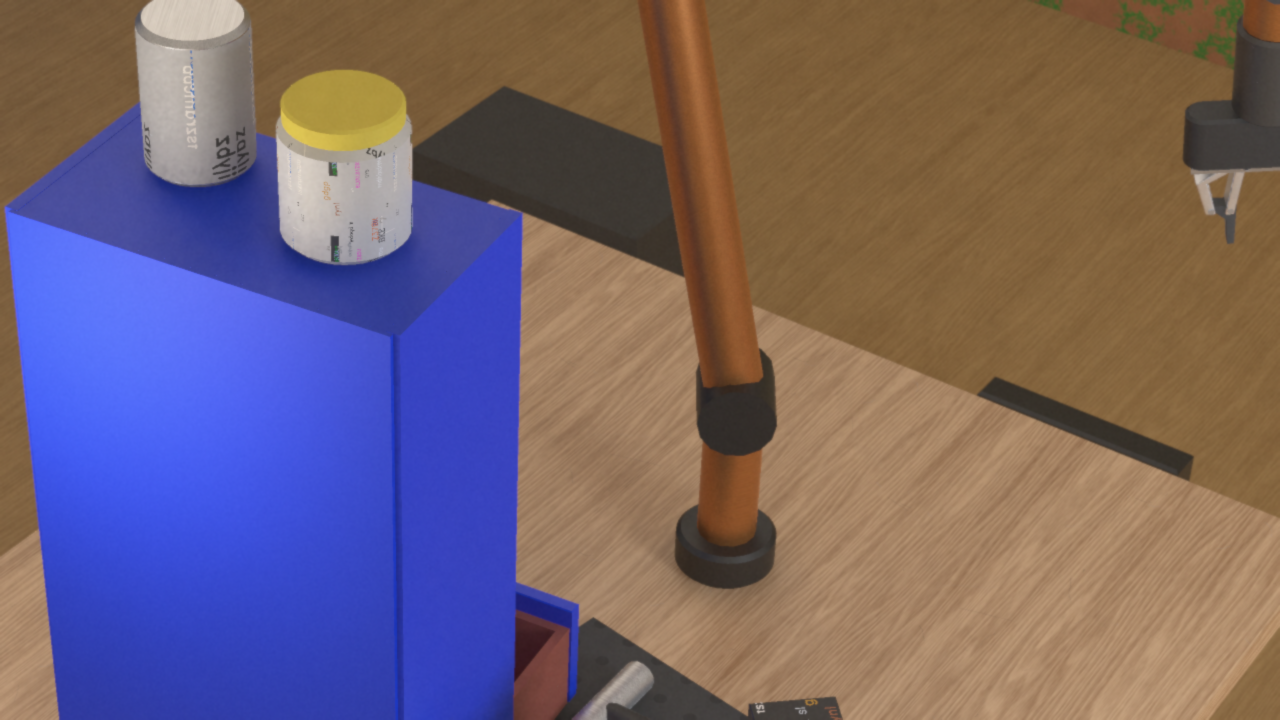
The distance between the lens and the can @ (x=196, y=90) is 6.1 ft.
Relative to the camera, the jar @ (x=344, y=167) sits at a depth of 5.9 ft.
Between the point at (x=283, y=448) and the point at (x=536, y=580), the one that comes first in depth is the point at (x=283, y=448).
Out of the point at (x=754, y=446) and the point at (x=344, y=591), the one further from the camera is the point at (x=754, y=446).
Checking the point at (x=62, y=499) against the point at (x=11, y=388), the farther from the camera turns out to be the point at (x=11, y=388).
